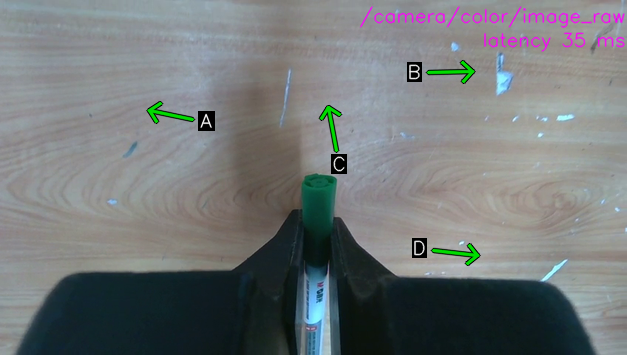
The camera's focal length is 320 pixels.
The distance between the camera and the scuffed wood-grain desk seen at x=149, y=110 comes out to 0.119 metres.
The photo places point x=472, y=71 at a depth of 0.132 metres.
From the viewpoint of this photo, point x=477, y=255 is 0.180 metres away.
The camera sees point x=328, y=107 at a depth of 0.129 metres.
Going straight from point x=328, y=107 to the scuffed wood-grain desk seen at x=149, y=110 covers 0.068 metres.
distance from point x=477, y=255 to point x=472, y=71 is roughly 0.103 metres
